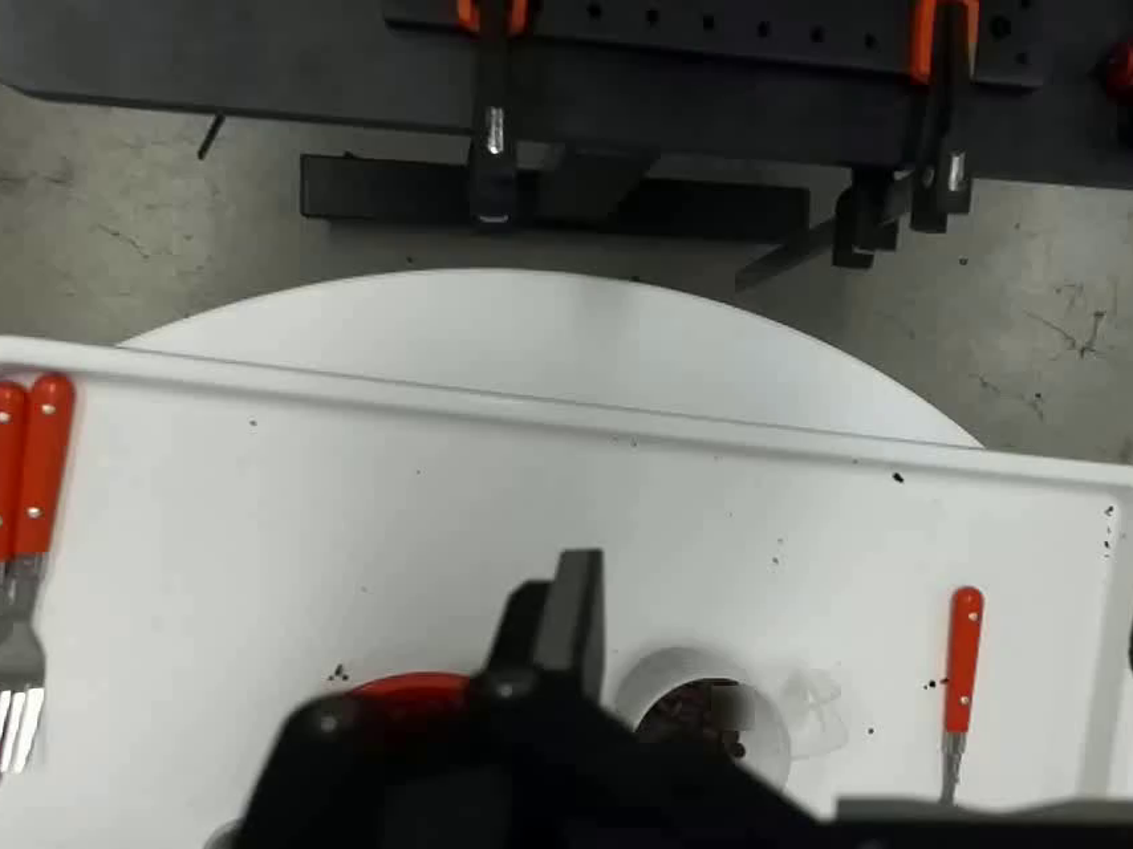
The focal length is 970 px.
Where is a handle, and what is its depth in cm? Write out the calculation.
Location: (53, 389)
Opposite edges: (33, 553), (55, 373)
Span in the image = sqrt((55 - 33)**2 + (553 - 373)**2) = 181 px
Real span ~ 9.0 cm
Depth = focal length * real span / span in the image = 970 * 9.0 / 181 = 48.2 cm
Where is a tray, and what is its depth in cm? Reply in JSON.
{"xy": [313, 515], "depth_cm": 51.2}
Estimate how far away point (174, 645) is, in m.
0.503
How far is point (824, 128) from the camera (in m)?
0.471
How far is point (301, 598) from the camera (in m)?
0.513
